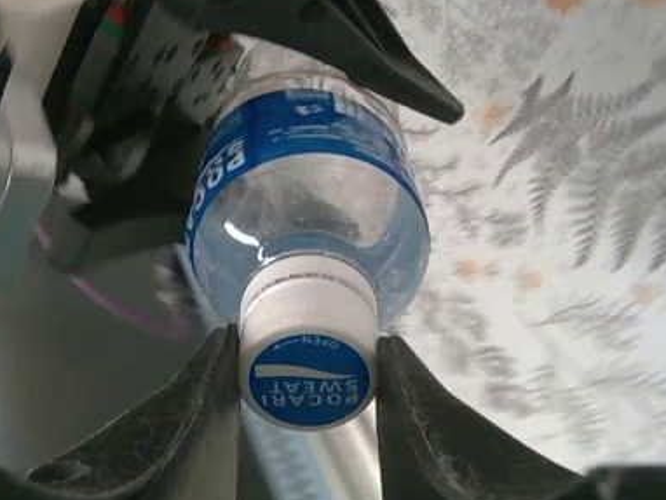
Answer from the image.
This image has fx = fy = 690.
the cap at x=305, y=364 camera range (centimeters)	11.9
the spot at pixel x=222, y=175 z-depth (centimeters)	17.4
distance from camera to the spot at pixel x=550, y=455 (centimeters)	35.6
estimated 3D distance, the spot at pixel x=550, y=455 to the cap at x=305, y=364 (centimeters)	27.9
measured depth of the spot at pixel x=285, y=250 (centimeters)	15.7
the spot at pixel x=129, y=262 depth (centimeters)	63.7
